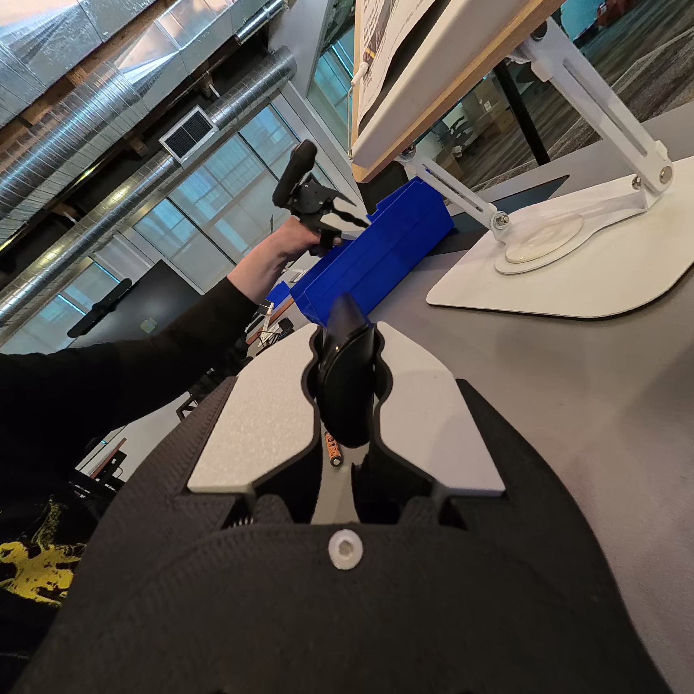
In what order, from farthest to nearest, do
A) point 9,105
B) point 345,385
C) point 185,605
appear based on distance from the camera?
point 9,105
point 345,385
point 185,605

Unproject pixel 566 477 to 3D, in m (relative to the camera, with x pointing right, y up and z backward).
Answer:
(0.099, -0.059, -0.131)

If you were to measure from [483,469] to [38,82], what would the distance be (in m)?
3.38

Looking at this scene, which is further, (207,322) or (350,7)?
(350,7)

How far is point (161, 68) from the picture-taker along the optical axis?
8.336ft

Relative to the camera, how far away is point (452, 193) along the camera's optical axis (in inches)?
12.08

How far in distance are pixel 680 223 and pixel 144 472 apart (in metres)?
0.30

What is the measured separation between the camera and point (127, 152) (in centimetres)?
383.0

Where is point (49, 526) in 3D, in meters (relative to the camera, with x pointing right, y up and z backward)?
(-0.281, -0.169, -0.275)

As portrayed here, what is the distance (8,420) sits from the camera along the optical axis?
322 mm

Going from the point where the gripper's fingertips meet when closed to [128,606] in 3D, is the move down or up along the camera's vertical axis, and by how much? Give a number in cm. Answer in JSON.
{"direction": "down", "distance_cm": 4.7}

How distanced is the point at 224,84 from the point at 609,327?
5.48 meters

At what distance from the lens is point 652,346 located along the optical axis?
0.478 ft

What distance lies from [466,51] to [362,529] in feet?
0.72

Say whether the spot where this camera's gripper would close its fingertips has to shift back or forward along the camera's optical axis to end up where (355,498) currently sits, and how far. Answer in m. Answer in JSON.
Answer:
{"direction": "forward", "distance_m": 0.060}

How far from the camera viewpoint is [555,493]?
0.06 metres

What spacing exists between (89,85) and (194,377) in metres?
3.42

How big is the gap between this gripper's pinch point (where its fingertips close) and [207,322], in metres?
0.45

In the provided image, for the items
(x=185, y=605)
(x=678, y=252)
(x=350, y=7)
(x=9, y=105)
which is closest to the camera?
(x=185, y=605)

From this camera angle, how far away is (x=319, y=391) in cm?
10.0

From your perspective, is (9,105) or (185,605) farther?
(9,105)

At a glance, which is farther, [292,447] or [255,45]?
[255,45]

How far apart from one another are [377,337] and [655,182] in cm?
23.3

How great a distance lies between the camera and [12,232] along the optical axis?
2700 mm

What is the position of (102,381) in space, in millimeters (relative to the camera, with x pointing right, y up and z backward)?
(-344, -49, -409)

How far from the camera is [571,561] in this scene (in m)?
0.05

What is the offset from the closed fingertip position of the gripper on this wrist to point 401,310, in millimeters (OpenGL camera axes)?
(74, 41, -256)
